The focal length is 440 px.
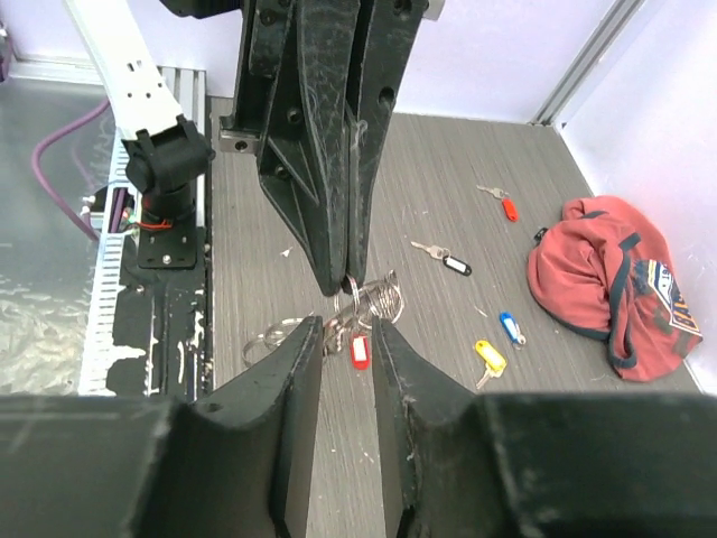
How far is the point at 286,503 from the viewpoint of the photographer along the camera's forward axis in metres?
0.073

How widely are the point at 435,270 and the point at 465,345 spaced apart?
0.122 meters

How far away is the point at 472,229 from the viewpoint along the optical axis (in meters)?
0.726

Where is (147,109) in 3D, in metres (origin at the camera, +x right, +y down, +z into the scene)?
(-0.216, -0.173, 0.460)

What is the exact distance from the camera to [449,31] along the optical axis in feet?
2.557

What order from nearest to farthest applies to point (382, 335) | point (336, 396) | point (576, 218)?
point (382, 335)
point (336, 396)
point (576, 218)

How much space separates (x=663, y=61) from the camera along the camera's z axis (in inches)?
28.75

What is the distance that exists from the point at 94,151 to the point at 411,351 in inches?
26.69

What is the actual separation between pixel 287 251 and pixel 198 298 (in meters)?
0.137

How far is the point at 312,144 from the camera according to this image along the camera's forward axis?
17.1 cm

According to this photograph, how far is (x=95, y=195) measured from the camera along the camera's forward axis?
0.593 meters

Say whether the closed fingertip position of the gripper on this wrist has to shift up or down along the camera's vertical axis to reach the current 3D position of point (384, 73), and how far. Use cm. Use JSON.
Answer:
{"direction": "up", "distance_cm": 9.7}

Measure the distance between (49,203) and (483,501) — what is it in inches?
26.83

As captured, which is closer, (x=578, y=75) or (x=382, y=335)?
(x=382, y=335)

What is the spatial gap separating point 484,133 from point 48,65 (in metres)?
0.765

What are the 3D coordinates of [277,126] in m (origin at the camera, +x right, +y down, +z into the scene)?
(-0.033, -0.066, 0.195)

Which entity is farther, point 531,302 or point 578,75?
point 578,75

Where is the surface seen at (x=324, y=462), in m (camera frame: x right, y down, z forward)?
(-0.031, 0.208, 0.486)

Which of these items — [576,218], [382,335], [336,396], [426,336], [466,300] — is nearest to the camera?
[382,335]

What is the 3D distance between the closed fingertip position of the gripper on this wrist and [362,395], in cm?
40.8

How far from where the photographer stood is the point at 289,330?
55.7 cm

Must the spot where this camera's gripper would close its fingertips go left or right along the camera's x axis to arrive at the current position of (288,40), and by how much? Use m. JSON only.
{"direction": "left", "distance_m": 0.023}

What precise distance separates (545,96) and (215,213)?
0.749m

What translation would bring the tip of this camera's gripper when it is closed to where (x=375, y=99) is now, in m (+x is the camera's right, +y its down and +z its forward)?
(0.012, -0.088, 0.026)

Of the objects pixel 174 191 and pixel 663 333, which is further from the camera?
pixel 663 333

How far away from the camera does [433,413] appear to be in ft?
0.232

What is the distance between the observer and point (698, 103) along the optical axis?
678mm
